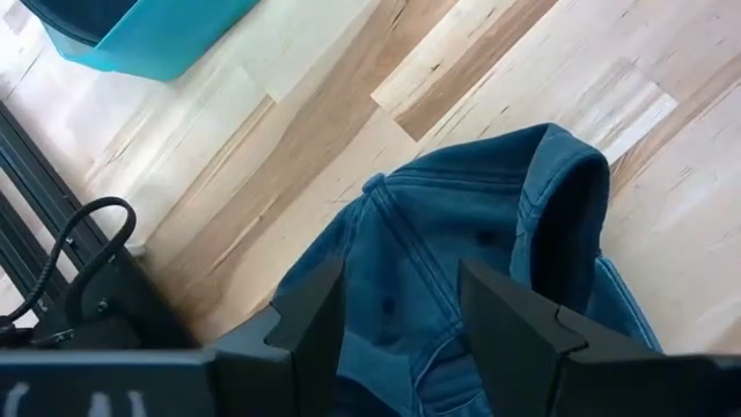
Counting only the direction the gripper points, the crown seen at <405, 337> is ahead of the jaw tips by 87 millimetres.
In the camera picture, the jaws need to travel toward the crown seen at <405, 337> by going down.
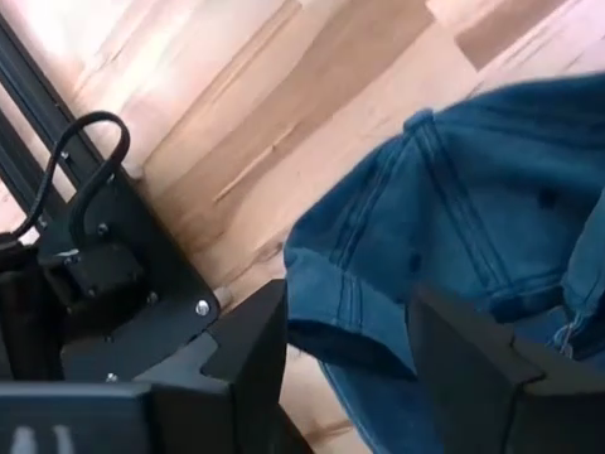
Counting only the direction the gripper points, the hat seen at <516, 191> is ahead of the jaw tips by 95 millimetres.
